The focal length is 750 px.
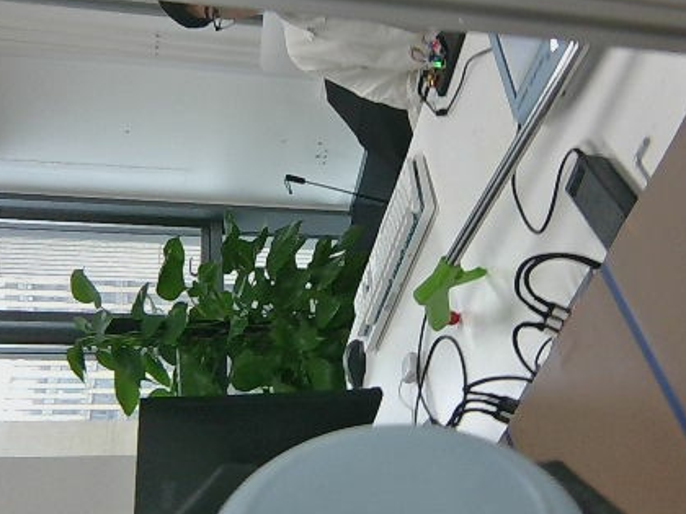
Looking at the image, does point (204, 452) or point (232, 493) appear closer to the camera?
point (232, 493)

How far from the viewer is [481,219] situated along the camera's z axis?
939 millimetres

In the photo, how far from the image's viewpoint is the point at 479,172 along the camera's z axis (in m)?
1.072

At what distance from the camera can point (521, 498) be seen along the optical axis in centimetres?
12.6

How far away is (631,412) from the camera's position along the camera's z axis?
0.590 metres

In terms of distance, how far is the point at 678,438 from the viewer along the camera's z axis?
535mm

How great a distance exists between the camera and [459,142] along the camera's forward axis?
1.153 m

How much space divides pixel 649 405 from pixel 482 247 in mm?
483

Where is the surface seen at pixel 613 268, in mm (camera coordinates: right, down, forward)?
(223, 9, 628)

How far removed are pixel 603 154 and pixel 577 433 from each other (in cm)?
28.6

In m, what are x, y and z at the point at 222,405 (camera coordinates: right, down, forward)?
(-0.161, 0.199, 1.027)

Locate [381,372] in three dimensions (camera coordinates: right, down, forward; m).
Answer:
(0.070, 0.211, 1.396)

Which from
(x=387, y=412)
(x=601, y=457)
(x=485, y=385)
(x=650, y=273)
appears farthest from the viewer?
(x=387, y=412)

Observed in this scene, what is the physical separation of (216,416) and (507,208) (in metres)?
0.469

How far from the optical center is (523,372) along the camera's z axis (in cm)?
88.2

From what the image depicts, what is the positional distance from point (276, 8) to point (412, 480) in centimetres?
34.0

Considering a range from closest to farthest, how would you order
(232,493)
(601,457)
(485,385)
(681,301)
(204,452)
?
(232,493) → (681,301) → (601,457) → (485,385) → (204,452)

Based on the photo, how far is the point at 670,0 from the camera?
0.443m

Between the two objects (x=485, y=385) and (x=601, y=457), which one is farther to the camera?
(x=485, y=385)

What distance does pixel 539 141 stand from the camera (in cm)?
90.4

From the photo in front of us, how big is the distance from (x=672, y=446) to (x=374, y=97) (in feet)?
3.956

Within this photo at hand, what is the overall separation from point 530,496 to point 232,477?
5.4 cm

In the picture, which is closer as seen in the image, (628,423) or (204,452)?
(628,423)
